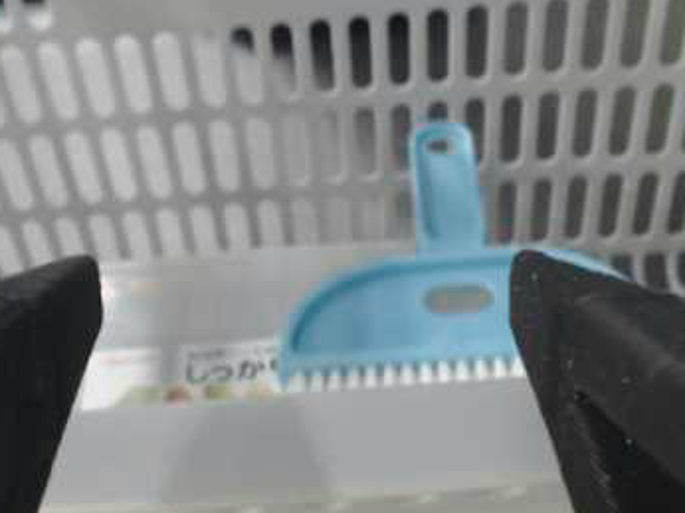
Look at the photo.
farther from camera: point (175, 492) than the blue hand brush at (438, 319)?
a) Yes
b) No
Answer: b
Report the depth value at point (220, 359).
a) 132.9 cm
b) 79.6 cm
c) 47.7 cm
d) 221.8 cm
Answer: c
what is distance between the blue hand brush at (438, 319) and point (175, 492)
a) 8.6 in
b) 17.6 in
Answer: a
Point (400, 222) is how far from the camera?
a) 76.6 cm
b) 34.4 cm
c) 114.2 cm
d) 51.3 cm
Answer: d
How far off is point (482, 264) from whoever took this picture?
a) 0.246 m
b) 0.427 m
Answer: b
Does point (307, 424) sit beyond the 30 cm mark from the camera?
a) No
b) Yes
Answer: a
